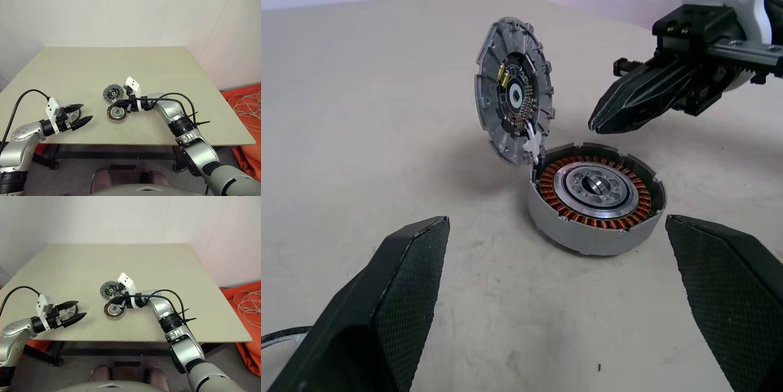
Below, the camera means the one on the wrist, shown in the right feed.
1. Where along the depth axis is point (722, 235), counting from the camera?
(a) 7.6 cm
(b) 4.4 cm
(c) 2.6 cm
a
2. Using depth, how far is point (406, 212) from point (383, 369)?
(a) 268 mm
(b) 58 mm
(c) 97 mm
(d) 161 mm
d
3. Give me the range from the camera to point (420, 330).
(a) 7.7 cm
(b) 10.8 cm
a
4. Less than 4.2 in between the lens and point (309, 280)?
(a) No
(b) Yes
a
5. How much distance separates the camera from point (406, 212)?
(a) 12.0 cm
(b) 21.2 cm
b
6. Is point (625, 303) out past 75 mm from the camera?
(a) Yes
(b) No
a
